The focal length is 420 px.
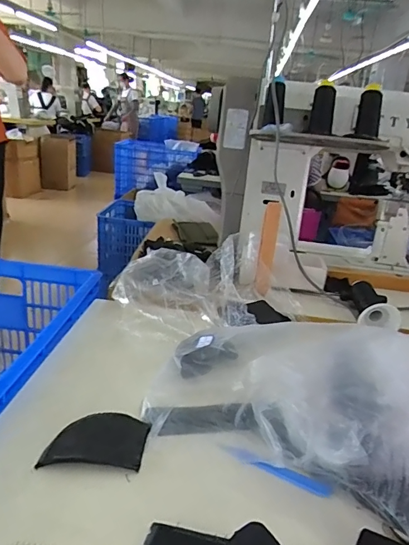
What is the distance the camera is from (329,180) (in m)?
2.105

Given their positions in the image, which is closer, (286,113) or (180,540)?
(180,540)

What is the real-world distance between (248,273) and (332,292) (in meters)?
0.183

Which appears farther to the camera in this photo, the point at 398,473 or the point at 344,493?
the point at 344,493

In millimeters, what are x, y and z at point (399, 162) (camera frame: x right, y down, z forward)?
(438, -247, 951)

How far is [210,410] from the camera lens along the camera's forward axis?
0.541 metres

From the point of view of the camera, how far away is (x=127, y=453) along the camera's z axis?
0.468 meters

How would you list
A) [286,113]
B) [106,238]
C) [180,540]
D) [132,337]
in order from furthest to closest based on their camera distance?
[106,238]
[286,113]
[132,337]
[180,540]

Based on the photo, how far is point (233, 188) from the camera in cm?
99.5

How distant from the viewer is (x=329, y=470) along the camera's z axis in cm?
43.8

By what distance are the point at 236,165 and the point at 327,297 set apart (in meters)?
0.365

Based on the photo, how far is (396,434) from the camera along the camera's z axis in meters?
0.411

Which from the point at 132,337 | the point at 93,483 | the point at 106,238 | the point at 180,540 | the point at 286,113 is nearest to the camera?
the point at 180,540

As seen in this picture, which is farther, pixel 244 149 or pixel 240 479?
pixel 244 149

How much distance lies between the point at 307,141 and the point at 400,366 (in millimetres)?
599

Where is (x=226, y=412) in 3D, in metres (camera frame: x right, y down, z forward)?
(0.028, 0.177, 0.539)

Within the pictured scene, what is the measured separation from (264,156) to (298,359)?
0.598 metres

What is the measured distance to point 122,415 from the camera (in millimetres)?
518

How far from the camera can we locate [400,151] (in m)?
0.924

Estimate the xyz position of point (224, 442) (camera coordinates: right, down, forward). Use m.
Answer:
(0.024, 0.202, 0.504)

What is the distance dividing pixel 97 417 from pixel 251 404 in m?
0.188

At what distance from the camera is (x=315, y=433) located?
43.8 centimetres
